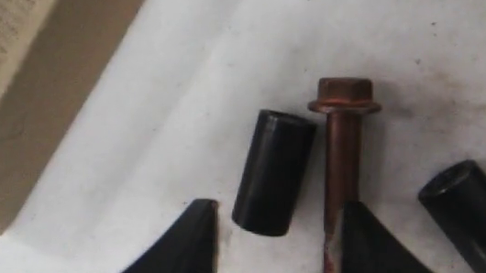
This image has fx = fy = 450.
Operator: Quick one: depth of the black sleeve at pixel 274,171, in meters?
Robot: 0.127
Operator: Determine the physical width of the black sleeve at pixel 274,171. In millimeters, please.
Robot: 17
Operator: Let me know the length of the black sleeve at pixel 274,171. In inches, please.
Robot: 1.4
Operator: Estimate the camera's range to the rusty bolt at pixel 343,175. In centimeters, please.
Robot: 12.5
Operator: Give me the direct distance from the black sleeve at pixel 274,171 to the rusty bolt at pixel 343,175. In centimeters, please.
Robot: 1.9
